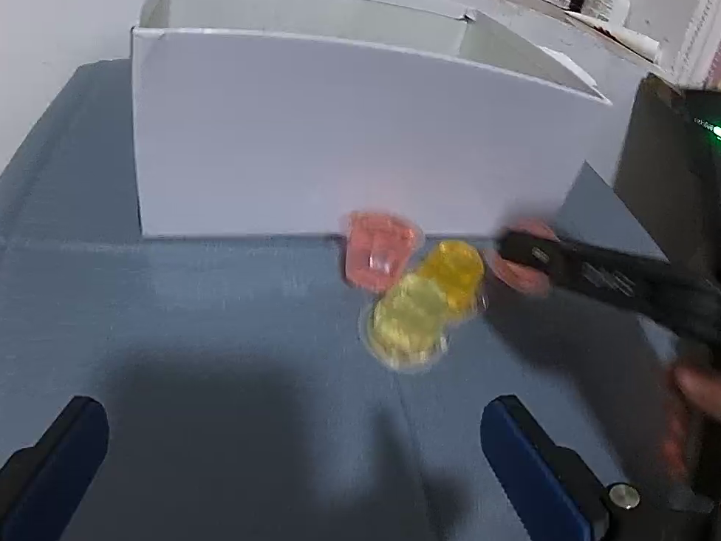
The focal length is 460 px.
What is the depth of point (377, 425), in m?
0.190
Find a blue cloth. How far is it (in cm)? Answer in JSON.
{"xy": [295, 531], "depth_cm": 15.2}
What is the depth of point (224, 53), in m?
0.179
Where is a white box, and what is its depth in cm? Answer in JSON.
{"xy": [299, 97], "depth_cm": 20.1}
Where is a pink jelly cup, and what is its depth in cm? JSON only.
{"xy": [381, 241], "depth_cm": 23.6}
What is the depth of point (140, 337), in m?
0.202
